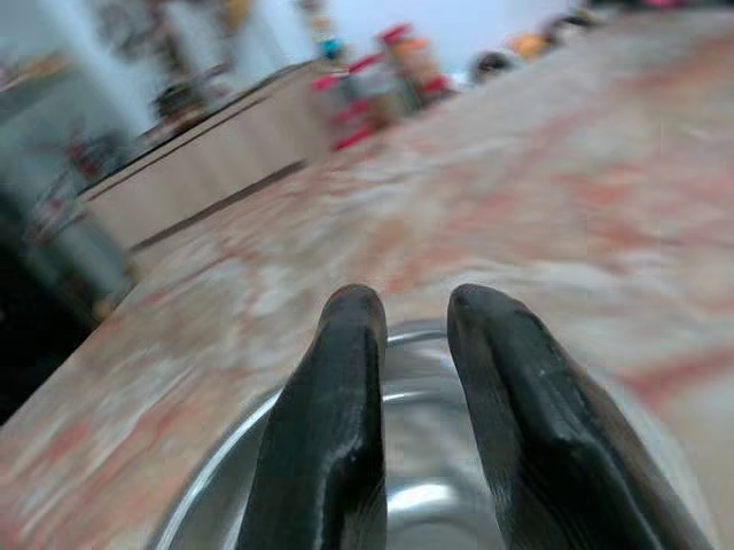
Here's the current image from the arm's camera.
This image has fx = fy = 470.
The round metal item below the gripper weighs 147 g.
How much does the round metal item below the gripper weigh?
The round metal item below the gripper weighs 147 g.
What's the range from the camera to the point at (642,276)?
About 240 millimetres.
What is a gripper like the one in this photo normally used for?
It is used for grasping and picking up objects.
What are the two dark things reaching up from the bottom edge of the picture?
Gripper fingers
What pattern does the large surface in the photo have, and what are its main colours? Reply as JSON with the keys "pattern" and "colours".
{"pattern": "marbled", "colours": ["red", "beige", "white"]}
Which has the lower depth value, the point at (259,111) or the point at (328,267)?
The point at (328,267).
Which has the larger depth value, the point at (137,379) or the shiny bowl at (413,504)?
The point at (137,379).
